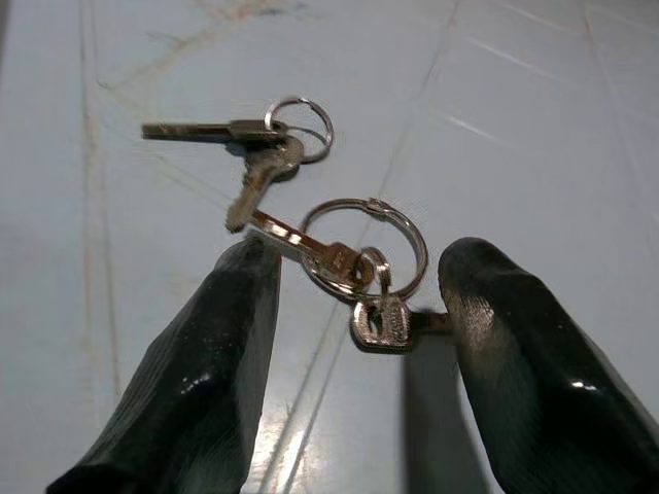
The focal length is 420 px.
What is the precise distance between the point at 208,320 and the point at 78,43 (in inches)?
6.29

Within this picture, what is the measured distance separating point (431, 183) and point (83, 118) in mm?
123

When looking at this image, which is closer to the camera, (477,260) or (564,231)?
(477,260)

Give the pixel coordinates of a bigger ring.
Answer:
(369,241)

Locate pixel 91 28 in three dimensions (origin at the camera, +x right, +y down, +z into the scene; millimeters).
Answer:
(-102, -91, 177)

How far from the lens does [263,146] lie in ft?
0.476

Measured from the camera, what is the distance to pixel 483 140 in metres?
0.186

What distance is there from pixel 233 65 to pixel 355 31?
0.089 m

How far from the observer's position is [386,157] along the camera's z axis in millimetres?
160

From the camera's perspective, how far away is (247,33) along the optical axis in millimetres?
205

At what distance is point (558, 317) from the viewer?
0.217ft

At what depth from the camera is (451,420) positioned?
9.7cm

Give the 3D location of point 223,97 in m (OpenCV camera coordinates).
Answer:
(-0.041, -0.057, 0.164)

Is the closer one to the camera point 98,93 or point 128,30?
point 98,93

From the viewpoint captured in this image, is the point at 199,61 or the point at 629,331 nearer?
the point at 629,331

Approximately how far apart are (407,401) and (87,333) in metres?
0.075

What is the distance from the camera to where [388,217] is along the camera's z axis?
0.453 feet

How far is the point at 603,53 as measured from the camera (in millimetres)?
318
